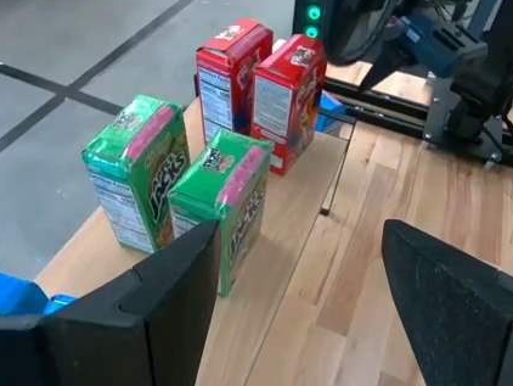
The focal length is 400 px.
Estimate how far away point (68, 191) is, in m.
1.616
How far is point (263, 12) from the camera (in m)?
2.733
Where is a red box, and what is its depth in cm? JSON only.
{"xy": [291, 73], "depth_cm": 33.4}
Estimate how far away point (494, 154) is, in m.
0.640
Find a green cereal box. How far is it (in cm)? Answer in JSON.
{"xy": [135, 156], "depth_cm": 26.7}
